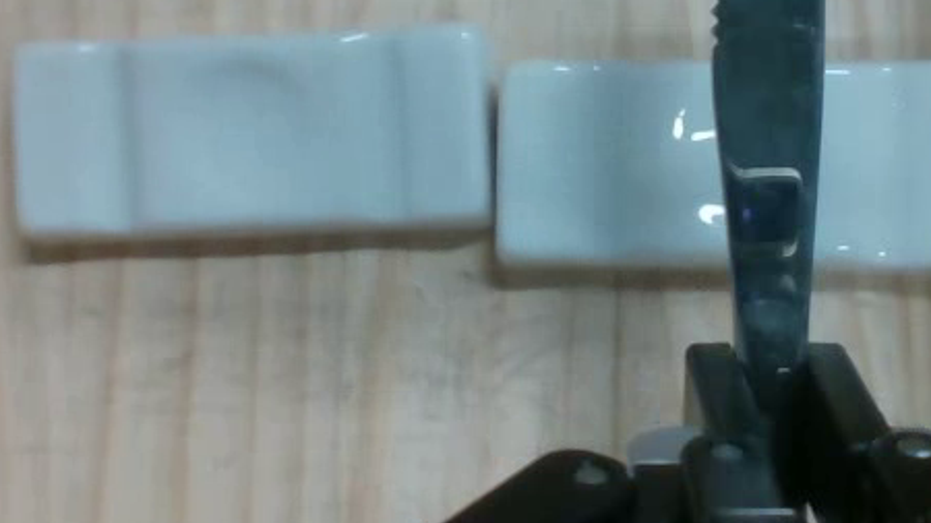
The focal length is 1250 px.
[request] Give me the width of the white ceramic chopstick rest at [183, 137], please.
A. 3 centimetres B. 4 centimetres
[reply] B. 4 centimetres
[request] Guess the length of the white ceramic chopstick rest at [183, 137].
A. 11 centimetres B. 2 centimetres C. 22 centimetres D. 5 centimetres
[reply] A. 11 centimetres
